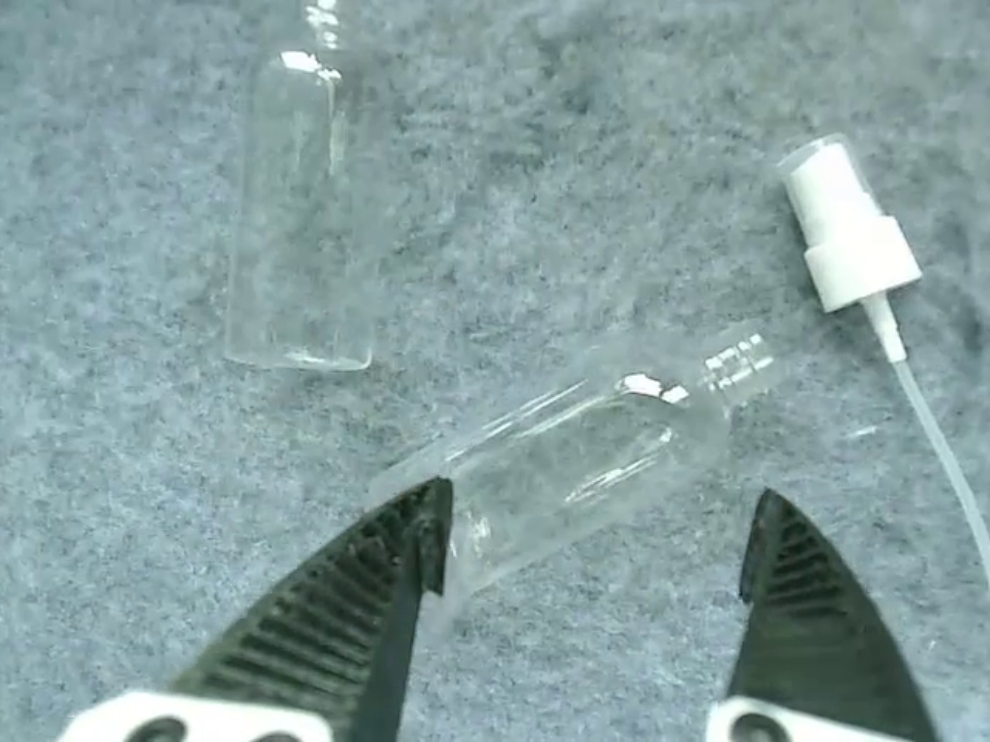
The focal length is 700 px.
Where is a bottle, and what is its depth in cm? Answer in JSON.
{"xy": [630, 424], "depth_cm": 20.3}
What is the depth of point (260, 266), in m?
0.233
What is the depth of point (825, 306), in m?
0.179
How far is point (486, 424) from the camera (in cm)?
21.4
